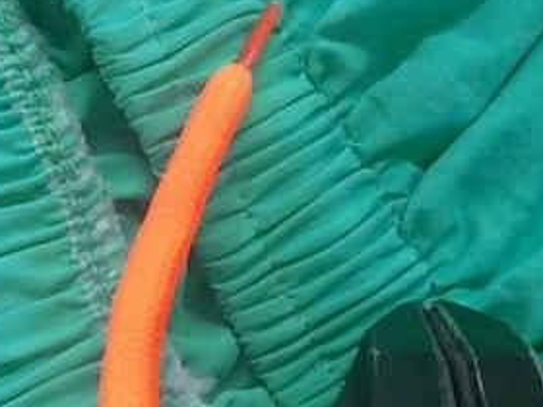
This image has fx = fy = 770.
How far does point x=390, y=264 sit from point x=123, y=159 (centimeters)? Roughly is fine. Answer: Best guess: 4 centimeters.
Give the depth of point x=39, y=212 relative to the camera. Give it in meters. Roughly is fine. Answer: Roughly 0.10 meters.
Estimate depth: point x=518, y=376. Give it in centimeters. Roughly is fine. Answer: Somewhere near 7 centimeters.
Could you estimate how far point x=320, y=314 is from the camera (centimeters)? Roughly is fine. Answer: 10 centimeters or so.
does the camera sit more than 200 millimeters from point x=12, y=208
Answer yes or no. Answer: No.
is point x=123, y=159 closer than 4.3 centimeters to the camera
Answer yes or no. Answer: No.
